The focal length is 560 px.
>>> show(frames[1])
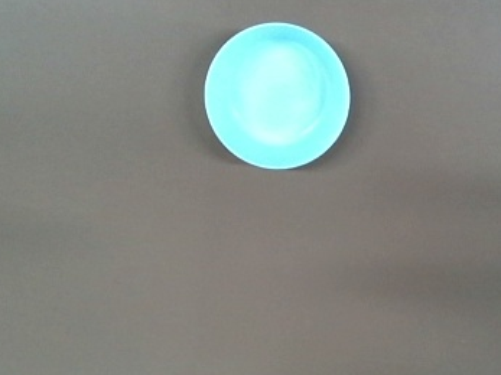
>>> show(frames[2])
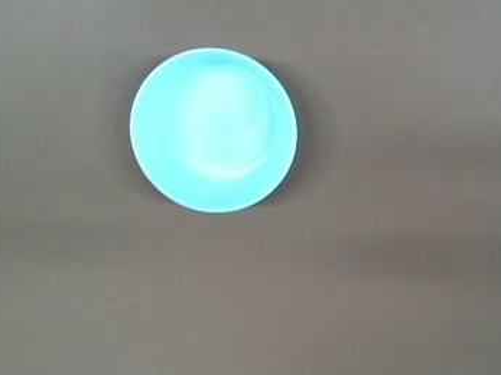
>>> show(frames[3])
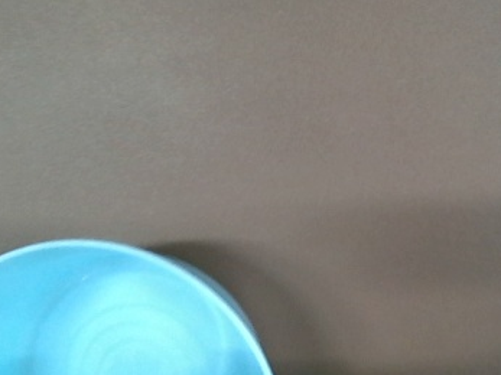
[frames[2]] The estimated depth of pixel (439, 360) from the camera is 0.498 m.
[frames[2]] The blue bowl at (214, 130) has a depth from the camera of 0.452 m.
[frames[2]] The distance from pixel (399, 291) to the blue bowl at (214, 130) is 0.213 m.
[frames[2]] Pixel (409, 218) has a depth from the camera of 0.462 m.
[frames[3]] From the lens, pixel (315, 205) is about 0.200 m away.
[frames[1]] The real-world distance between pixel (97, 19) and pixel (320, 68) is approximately 0.197 m.
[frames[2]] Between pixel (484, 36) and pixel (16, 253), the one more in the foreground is pixel (484, 36).
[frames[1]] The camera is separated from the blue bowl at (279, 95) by 0.504 m.
